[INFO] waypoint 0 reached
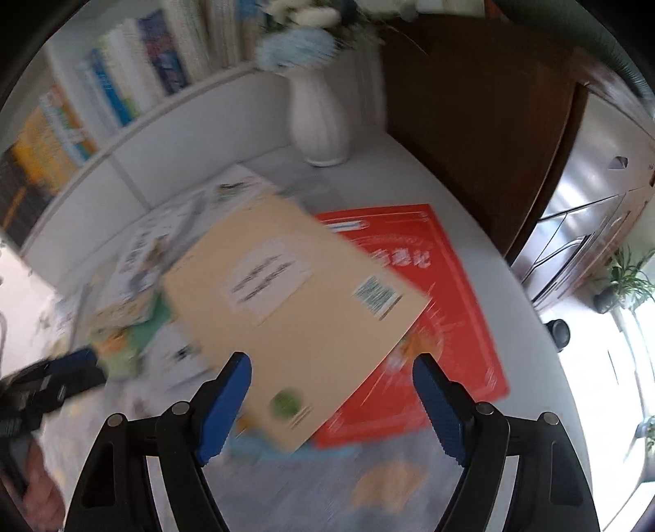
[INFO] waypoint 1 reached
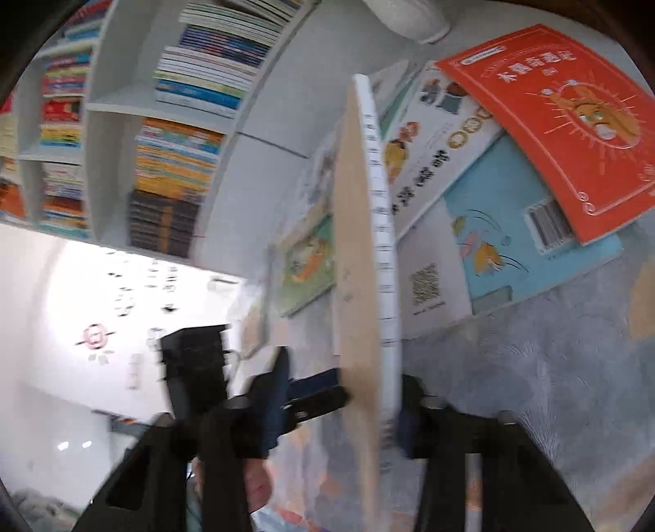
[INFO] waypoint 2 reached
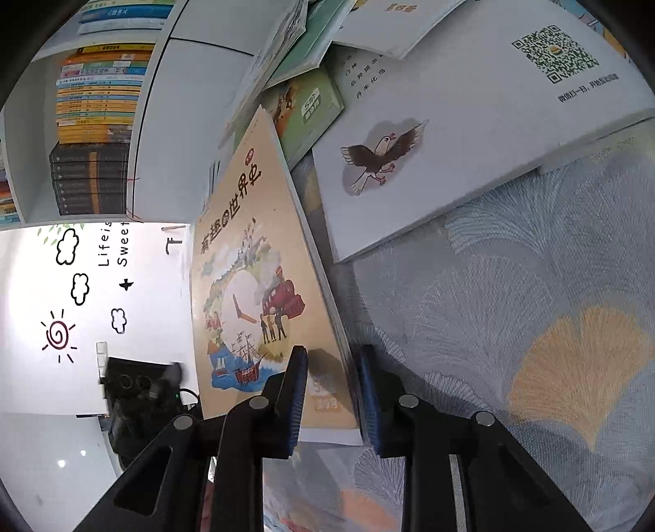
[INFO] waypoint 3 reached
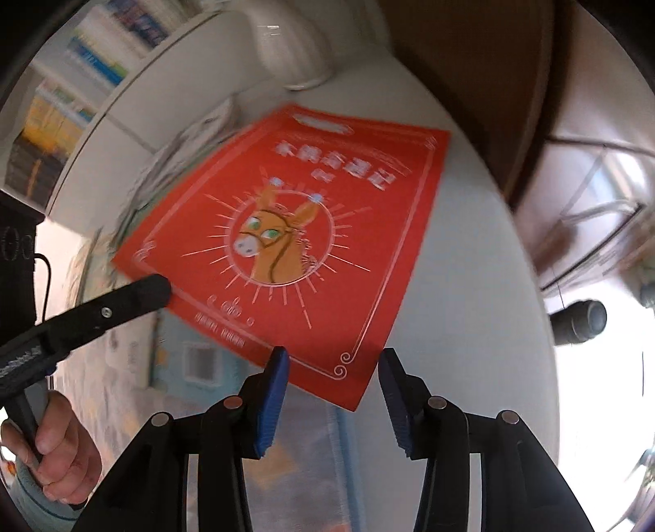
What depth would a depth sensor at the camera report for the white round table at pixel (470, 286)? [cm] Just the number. 14.8
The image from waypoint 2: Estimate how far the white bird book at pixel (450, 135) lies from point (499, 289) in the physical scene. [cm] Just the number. 7.3
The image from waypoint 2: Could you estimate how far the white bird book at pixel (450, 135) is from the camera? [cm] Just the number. 9.2
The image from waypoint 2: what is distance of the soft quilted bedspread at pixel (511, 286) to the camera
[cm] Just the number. 8.6
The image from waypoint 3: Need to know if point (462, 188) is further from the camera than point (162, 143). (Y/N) N
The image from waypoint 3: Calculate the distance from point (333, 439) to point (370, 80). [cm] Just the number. 38.8
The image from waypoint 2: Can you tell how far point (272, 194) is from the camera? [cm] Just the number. 18.6
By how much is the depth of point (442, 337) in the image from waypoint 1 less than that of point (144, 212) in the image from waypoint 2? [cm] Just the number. 35.0
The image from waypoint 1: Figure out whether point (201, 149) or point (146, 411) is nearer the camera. point (201, 149)
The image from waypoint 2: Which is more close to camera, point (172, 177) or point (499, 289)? point (499, 289)
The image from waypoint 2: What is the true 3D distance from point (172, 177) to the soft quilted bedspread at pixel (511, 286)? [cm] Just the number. 68.0
